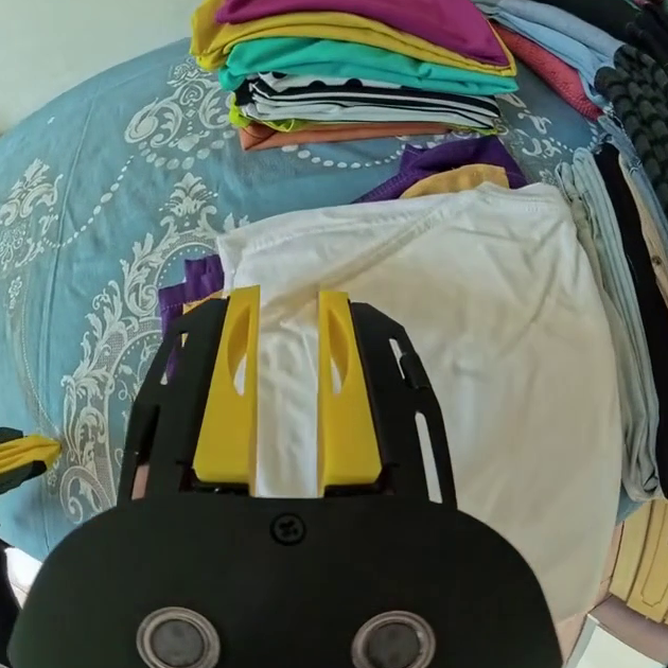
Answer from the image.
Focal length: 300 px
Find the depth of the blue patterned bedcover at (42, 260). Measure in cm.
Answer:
The blue patterned bedcover at (42, 260) sits about 39cm away.
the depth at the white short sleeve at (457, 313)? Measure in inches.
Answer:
Maybe 11in.
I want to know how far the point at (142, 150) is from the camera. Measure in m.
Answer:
I'd say 0.43m.
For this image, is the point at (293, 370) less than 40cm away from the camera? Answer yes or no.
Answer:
Yes.
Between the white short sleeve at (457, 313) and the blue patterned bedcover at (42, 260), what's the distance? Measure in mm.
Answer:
Estimated: 700mm.
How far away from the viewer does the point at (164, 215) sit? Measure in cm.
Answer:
The camera is 40cm from the point at (164, 215).
